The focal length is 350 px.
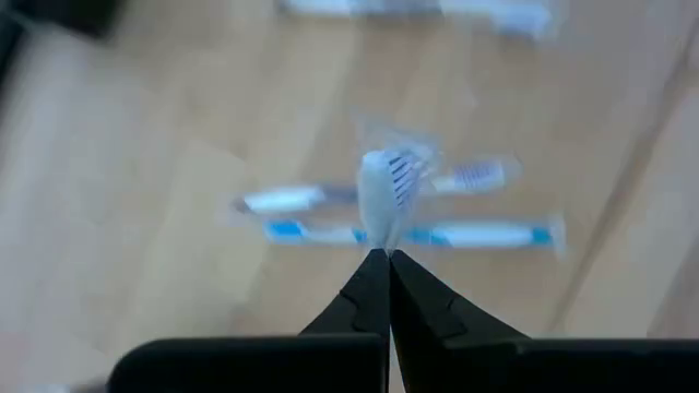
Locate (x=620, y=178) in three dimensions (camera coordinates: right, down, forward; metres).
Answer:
(0.157, -0.013, 0.205)

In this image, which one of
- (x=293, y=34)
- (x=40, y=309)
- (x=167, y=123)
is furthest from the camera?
(x=40, y=309)

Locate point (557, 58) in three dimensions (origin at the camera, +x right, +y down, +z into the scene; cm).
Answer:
(12.6, -8.7, 21.5)

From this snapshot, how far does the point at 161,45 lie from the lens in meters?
0.29

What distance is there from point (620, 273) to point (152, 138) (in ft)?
1.12

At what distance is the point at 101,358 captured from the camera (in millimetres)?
292

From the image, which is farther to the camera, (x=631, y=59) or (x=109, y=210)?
(x=109, y=210)

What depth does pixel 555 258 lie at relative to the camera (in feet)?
0.69

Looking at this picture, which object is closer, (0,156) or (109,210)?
(109,210)

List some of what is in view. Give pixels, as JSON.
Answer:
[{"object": "white toothbrush", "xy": [386, 197]}]

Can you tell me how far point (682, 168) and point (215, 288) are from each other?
0.31 metres

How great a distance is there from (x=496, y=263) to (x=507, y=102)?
0.333ft

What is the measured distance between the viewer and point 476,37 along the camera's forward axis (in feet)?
0.74

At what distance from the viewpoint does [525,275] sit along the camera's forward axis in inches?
8.48

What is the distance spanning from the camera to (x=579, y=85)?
211 millimetres

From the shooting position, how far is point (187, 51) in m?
0.28

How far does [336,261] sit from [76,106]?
0.27m

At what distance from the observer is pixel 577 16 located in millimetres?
213
